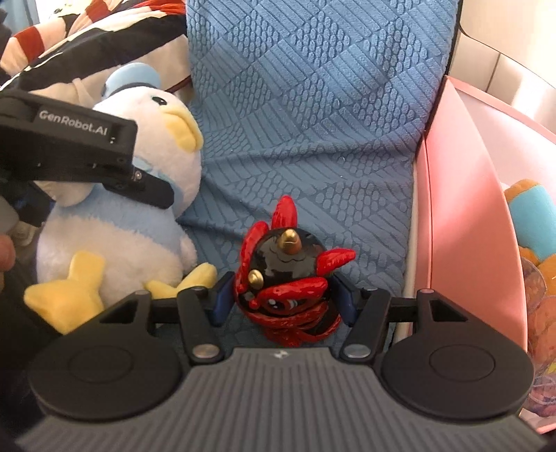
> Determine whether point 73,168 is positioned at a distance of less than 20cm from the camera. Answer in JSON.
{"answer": true}
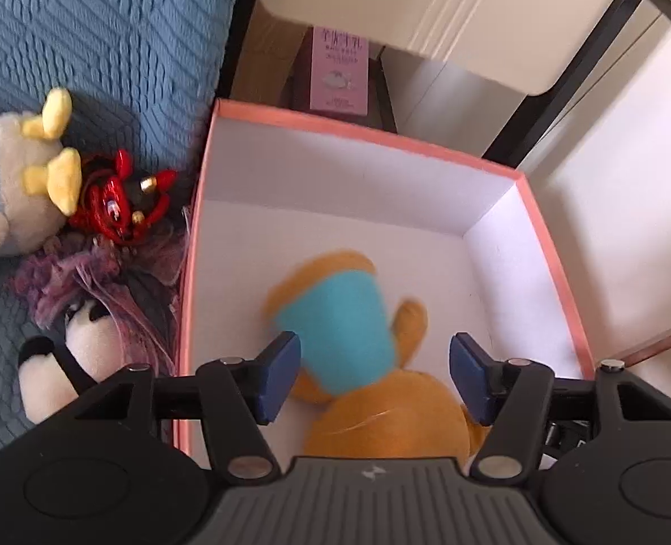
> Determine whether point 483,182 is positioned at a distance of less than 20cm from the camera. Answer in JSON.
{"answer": false}
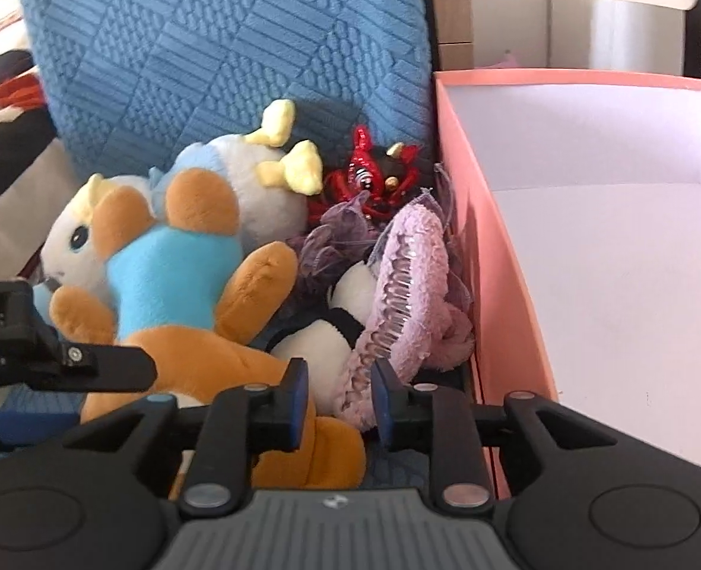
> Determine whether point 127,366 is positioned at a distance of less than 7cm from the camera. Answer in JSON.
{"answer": false}
